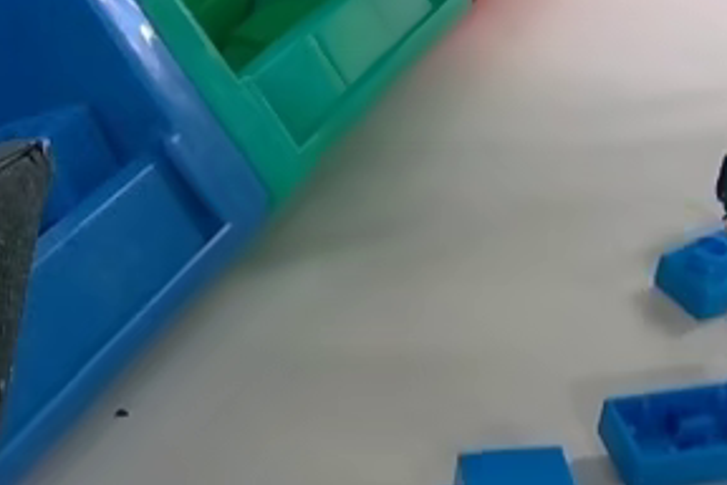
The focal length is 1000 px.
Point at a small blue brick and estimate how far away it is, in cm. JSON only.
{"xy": [700, 433], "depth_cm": 19.4}
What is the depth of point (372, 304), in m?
0.234
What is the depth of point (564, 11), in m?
0.364
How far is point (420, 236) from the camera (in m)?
0.256
